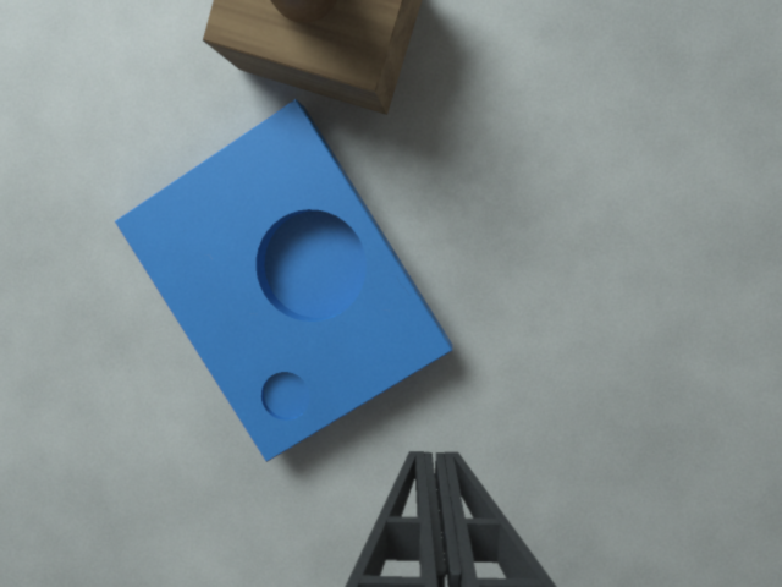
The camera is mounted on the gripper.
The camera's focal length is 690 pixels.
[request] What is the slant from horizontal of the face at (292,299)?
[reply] 0°
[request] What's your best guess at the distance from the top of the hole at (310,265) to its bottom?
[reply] 1.2 cm
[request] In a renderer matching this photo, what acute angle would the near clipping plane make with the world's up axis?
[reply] 83°
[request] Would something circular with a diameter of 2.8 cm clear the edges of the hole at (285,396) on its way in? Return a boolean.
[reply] false
